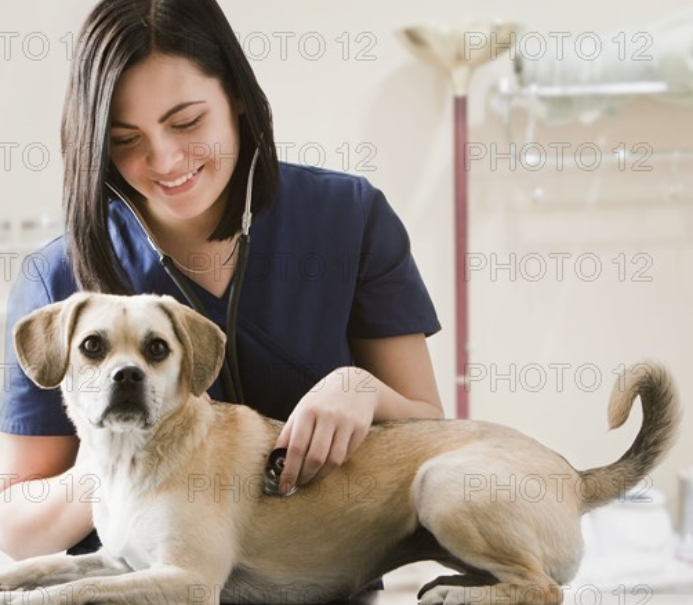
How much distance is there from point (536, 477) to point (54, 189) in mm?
2233

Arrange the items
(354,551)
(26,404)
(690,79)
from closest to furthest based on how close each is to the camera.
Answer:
(354,551), (26,404), (690,79)

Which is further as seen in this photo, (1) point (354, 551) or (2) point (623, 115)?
(2) point (623, 115)

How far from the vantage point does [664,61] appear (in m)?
2.78

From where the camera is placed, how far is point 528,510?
0.98 m

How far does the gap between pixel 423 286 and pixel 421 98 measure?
168cm

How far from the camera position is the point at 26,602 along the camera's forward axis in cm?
88

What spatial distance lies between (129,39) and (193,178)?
0.15m

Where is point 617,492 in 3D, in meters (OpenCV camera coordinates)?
(0.26, 0.18, 1.07)

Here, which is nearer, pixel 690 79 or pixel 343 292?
pixel 343 292

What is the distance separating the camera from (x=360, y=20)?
298cm

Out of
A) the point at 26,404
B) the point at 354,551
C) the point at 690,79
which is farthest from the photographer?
the point at 690,79

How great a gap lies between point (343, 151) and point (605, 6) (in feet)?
2.66

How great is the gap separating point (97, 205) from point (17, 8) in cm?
207

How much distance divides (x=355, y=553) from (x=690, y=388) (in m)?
2.24

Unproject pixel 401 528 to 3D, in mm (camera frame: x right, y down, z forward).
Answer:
(50, 209, 1022)

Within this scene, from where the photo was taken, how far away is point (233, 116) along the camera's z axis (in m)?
1.20

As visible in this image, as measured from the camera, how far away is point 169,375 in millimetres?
976

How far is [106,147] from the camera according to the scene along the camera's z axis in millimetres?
1075

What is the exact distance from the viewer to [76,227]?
3.78 ft

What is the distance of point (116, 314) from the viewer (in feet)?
3.17

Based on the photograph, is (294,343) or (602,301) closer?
(294,343)

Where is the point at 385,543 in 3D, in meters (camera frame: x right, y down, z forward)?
(0.04, 0.22, 1.03)
